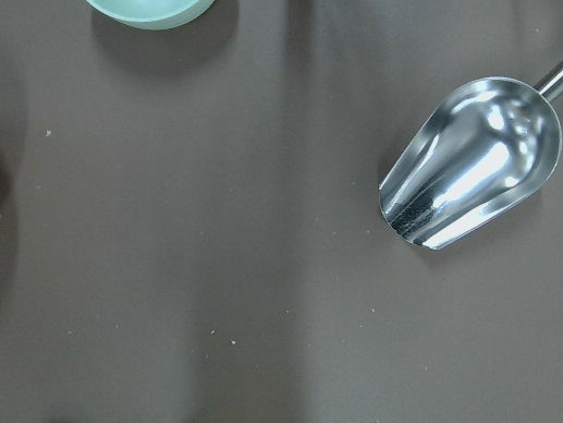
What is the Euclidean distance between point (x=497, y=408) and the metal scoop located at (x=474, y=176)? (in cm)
18.3 cm
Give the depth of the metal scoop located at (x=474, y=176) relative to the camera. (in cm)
38.9 cm
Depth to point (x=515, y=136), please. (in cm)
38.5 cm
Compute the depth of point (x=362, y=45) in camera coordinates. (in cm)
43.2 cm
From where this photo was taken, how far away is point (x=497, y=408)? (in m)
0.392 m
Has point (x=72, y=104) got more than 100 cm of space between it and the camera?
nope
